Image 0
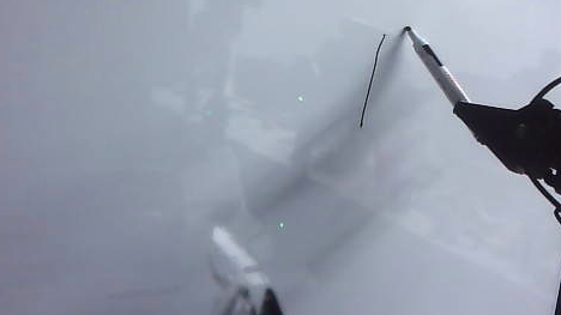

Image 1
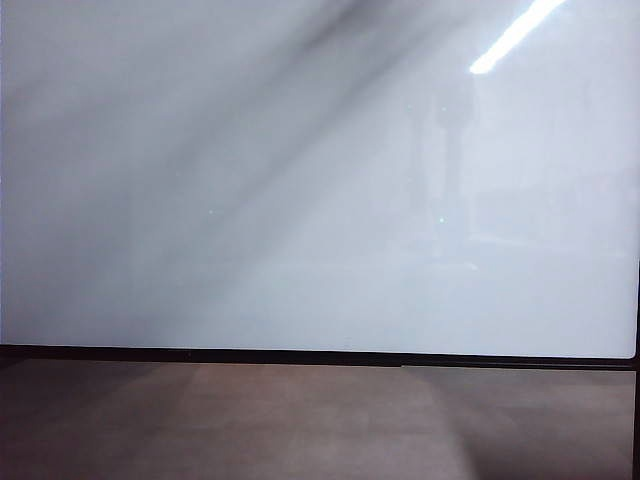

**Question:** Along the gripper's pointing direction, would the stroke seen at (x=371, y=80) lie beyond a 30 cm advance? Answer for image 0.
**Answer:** Yes.

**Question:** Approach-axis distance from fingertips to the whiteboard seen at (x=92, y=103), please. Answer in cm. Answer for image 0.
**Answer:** 29.2 cm.

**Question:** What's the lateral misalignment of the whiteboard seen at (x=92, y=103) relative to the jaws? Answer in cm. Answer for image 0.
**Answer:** Left: 15.6 cm.

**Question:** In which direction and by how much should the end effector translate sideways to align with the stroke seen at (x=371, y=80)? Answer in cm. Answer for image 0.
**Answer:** Right: 6.8 cm.

